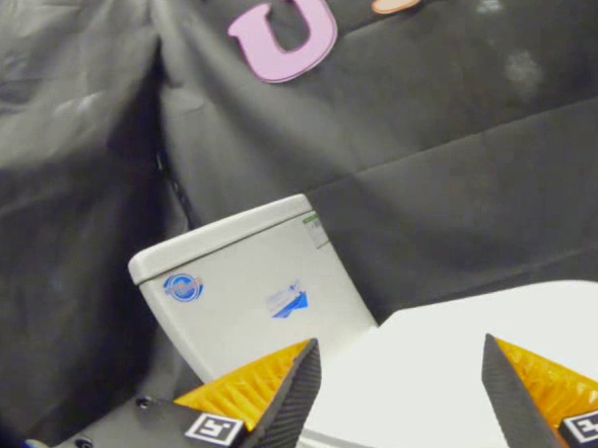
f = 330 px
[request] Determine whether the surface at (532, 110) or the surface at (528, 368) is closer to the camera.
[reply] The surface at (528, 368) is closer.
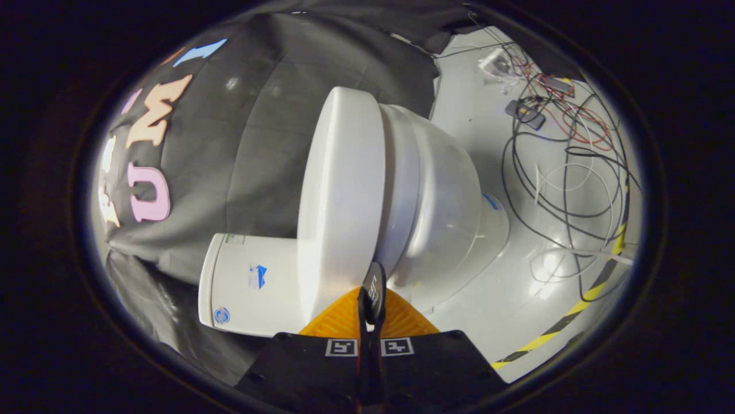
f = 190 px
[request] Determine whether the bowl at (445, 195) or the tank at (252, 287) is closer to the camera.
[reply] The bowl is closer.
